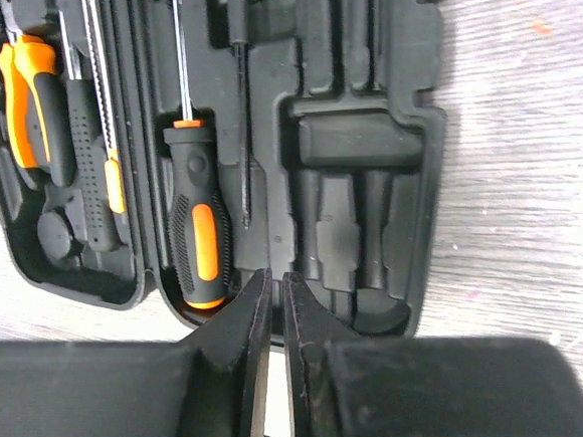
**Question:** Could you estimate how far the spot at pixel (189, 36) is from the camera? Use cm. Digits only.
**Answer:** 18.7

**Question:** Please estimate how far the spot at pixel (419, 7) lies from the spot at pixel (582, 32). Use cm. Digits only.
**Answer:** 6.0

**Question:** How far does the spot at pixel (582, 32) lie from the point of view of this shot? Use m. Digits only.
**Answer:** 0.141

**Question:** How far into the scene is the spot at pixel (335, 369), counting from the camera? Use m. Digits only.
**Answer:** 0.040

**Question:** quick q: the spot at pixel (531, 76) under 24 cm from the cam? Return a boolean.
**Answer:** True

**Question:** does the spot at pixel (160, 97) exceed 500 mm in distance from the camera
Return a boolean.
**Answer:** False

